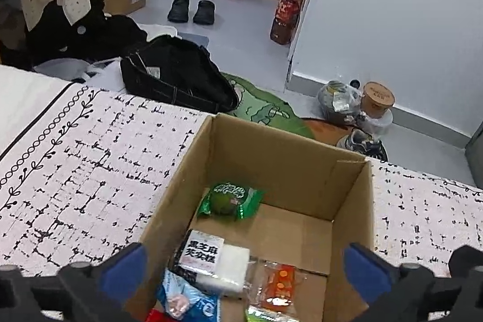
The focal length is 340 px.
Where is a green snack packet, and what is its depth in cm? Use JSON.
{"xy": [226, 198], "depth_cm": 31.3}
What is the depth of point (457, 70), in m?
1.158
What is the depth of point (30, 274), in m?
0.249
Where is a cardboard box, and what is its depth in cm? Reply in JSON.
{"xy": [316, 208], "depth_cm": 34.2}
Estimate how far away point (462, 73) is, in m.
1.159
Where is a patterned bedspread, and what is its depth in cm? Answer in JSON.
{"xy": [76, 188], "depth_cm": 33.2}
